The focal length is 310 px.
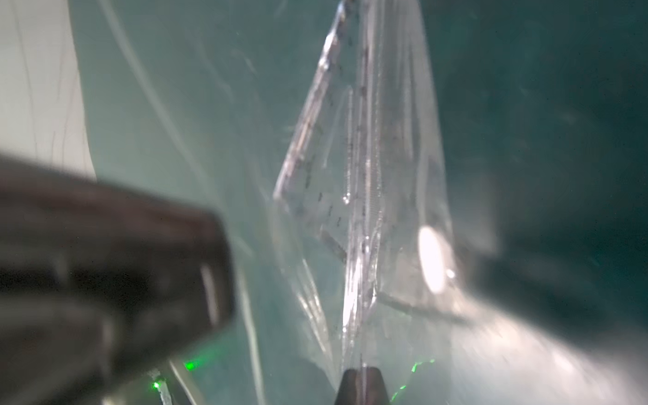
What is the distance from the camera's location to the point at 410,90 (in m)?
0.112

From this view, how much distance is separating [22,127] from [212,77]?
40.8cm

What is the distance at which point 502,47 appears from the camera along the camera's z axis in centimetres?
8.9

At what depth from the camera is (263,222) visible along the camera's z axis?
0.197 meters

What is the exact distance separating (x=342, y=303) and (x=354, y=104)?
9.1 cm

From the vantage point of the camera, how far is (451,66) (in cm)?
10.1

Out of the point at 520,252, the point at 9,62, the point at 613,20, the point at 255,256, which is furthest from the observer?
the point at 9,62

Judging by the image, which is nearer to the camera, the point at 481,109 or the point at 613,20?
the point at 613,20

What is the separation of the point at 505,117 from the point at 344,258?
9.1 cm

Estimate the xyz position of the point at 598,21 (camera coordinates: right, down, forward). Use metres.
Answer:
(0.069, -0.042, 0.073)

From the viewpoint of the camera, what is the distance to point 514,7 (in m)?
0.086

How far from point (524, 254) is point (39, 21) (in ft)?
1.856

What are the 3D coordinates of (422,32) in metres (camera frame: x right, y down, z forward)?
(0.035, -0.054, 0.106)

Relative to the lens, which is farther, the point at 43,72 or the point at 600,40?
the point at 43,72

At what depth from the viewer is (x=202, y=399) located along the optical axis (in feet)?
1.119

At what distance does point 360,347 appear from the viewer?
5.99 inches

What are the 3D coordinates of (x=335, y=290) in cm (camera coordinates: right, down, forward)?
(0.7, 4.2, 16.0)

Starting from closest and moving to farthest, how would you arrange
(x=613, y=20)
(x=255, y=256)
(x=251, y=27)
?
(x=613, y=20)
(x=251, y=27)
(x=255, y=256)

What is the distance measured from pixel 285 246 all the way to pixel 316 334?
51 millimetres

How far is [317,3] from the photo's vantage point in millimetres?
137

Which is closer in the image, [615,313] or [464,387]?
[615,313]

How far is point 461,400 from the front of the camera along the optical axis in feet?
0.379

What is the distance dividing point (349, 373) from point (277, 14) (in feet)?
0.495
